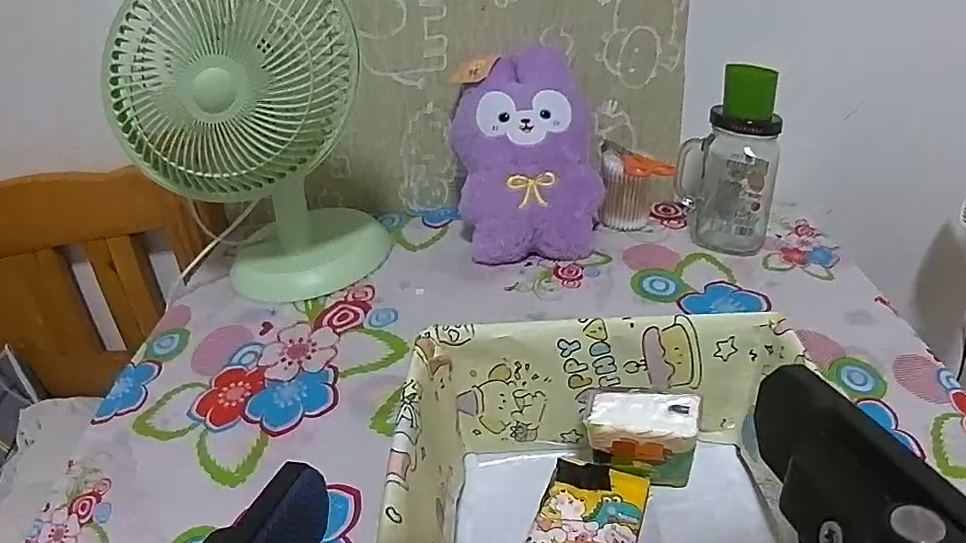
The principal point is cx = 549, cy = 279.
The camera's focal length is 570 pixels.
**Compute the position of the purple plush relative to the camera in centimeters. Axis convention: x forward, y right, z up.**
(50.9, -3.7, 16.7)

**I need the 3D location of the green desk fan in the camera's coordinate frame (x forward, y right, z up). What is it in centimeters?**
(32.2, -22.9, 17.9)

